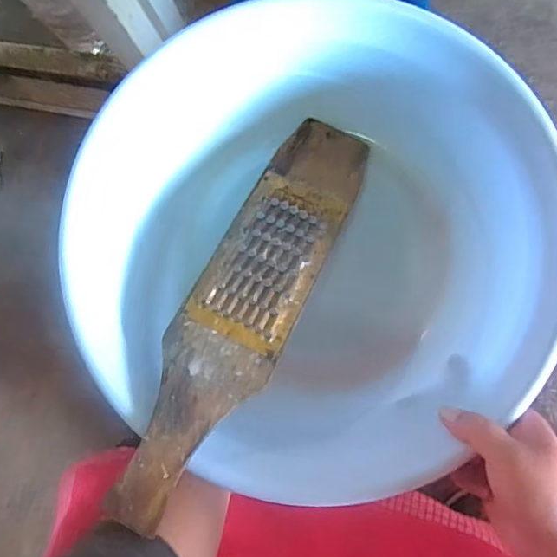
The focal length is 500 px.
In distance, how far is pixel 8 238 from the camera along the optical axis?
110.7 centimetres

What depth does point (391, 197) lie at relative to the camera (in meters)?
0.503

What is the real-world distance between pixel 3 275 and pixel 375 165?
94.6cm

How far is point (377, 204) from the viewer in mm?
511

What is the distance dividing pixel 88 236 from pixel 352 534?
0.456 metres

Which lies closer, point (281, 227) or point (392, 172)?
point (281, 227)

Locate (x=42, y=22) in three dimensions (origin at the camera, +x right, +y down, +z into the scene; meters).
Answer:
(-0.455, -0.496, 0.922)

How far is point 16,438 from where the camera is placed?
105.6 centimetres

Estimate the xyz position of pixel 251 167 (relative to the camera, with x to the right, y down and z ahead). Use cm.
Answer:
(-2.8, -11.7, 51.9)

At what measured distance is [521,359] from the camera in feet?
1.211

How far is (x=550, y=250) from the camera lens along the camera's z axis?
0.373 meters

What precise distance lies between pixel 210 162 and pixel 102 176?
115mm

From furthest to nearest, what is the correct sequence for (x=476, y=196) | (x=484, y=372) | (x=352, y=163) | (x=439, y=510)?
(x=439, y=510) > (x=352, y=163) > (x=476, y=196) > (x=484, y=372)

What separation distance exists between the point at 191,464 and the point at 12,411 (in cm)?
87.1

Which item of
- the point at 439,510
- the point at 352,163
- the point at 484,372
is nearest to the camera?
the point at 484,372

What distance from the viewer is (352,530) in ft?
1.970

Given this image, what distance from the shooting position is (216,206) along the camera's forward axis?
520 mm

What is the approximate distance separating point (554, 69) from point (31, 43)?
108.5 cm

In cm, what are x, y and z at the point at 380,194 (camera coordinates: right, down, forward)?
(10.4, -8.6, 50.8)

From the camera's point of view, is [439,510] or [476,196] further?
[439,510]

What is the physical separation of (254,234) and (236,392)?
0.136 m

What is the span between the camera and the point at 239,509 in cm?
63.2

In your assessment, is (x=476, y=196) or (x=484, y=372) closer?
(x=484, y=372)
